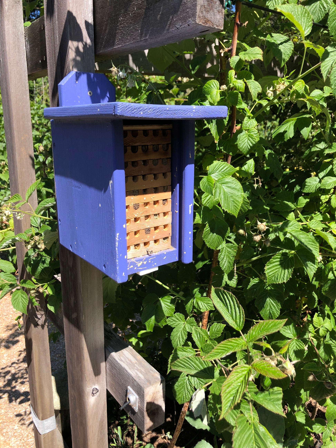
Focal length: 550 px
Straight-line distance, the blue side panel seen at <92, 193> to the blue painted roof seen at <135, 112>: 17.1 cm.
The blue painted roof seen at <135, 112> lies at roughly 66.8 cm from the camera.
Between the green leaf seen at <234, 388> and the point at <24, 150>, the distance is 70.5 cm.
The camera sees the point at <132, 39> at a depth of 78.2 cm.
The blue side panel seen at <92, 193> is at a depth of 79.4 cm.
